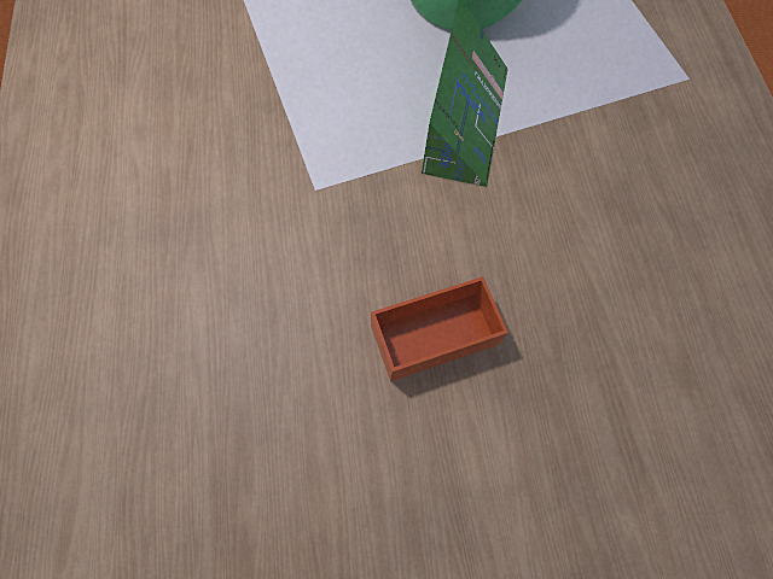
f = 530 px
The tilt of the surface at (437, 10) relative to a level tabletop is 71 degrees.
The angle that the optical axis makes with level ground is 68 degrees.
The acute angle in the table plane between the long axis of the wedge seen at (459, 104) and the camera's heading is 8 degrees.
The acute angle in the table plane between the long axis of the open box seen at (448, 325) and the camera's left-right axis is 19 degrees.
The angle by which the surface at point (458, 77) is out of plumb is 41 degrees.
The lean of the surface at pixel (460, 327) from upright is 90 degrees.
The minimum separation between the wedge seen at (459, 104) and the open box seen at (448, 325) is 9.5 cm.
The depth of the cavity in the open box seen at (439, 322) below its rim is 2.8 cm.
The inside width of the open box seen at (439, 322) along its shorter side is 3.9 cm.
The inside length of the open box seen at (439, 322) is 8.0 cm.
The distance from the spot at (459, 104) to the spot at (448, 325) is 17.5 cm.
